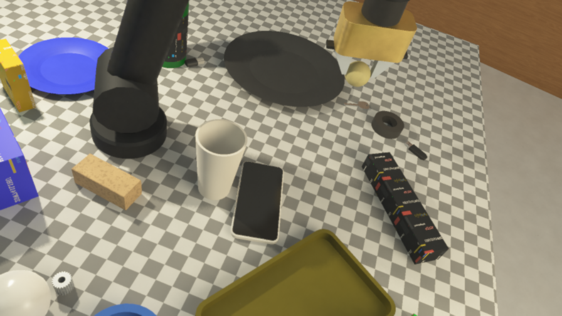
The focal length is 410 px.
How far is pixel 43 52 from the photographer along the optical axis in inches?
29.53

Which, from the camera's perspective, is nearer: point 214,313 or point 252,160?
point 214,313

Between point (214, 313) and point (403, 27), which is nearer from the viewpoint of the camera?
point (214, 313)

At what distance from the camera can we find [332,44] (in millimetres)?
642

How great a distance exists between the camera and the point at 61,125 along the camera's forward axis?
0.66m

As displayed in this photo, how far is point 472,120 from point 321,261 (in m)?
0.54

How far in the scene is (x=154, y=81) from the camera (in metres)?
0.59

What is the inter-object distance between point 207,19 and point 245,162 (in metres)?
0.45

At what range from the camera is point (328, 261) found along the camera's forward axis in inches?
23.39

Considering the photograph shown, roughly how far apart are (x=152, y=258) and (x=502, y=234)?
4.775ft

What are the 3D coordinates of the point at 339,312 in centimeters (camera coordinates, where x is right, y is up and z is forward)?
(7.7, -20.5, 54.6)

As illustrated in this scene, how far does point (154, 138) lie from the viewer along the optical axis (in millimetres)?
640

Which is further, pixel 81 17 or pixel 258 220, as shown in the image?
pixel 81 17

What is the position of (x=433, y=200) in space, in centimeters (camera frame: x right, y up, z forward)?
(26.8, -7.6, 72.4)

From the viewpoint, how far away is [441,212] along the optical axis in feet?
2.33

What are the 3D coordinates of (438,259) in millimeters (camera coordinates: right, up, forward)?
(246, -158, 642)

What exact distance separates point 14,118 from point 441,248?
2.260 feet

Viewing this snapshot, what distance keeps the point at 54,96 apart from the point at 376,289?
604 millimetres

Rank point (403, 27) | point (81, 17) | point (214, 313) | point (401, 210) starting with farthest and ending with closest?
point (81, 17) > point (401, 210) > point (403, 27) > point (214, 313)

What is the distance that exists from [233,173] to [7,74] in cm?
36.4

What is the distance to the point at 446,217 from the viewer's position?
70.4cm

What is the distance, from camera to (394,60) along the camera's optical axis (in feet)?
2.08

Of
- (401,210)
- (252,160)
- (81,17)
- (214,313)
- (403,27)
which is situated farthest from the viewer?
(81,17)
